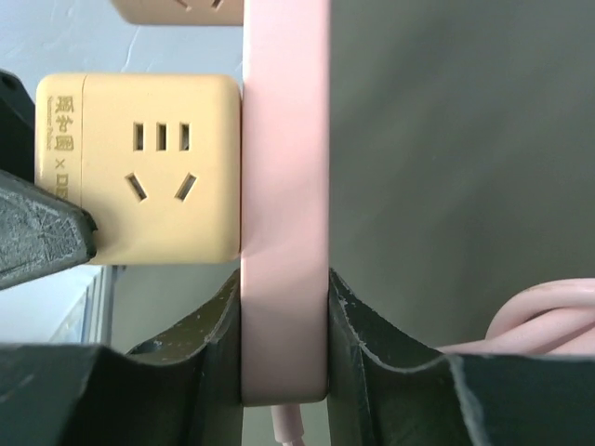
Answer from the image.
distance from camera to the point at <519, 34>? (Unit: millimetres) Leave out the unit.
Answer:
181
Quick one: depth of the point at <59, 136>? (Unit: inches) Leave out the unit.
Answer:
3.7
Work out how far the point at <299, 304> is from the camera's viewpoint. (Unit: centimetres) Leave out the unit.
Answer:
10.8
